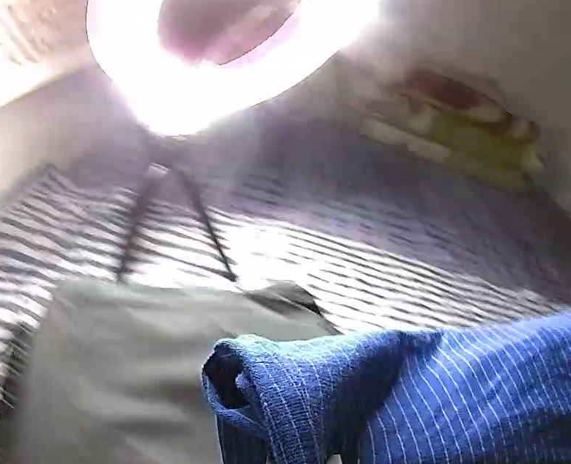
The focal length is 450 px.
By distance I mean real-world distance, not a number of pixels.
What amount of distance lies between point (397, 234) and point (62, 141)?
610mm

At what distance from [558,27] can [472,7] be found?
357 mm

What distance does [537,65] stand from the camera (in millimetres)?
1458

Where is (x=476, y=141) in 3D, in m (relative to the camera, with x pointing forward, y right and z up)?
(1.360, 0.603, 0.319)

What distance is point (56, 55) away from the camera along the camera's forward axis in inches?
21.98

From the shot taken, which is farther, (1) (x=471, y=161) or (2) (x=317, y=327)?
(1) (x=471, y=161)

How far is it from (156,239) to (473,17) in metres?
1.38

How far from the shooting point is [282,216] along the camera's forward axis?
758 millimetres

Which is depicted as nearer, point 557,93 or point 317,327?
point 317,327

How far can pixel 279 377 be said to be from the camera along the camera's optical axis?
111mm

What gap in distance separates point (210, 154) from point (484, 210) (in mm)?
732

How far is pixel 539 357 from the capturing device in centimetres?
16.4

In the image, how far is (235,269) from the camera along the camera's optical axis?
0.59 m

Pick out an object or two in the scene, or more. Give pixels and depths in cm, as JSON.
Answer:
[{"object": "blue pinstriped garment", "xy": [485, 411], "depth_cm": 14.1}, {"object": "striped bed", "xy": [375, 228], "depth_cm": 82.4}, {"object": "dark grey pillow", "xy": [126, 396], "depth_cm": 25.3}]

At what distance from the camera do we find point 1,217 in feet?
1.64

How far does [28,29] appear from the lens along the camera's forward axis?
0.46m

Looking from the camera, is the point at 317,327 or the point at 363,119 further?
the point at 363,119

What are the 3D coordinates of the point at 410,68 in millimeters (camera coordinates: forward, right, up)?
(1467, 418, 590)
